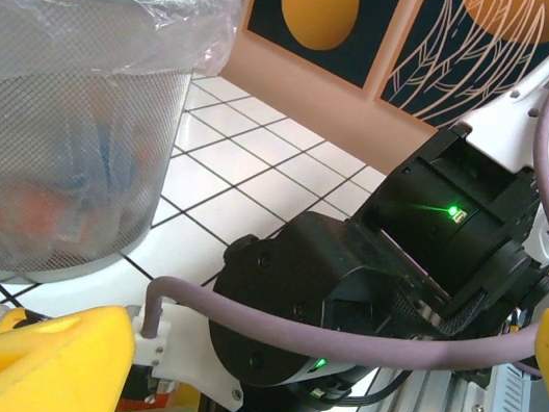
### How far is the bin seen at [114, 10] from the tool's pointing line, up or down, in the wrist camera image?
Offset is 5.2 cm up.

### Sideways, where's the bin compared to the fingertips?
It's 13.5 cm left.

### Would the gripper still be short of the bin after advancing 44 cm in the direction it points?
No.

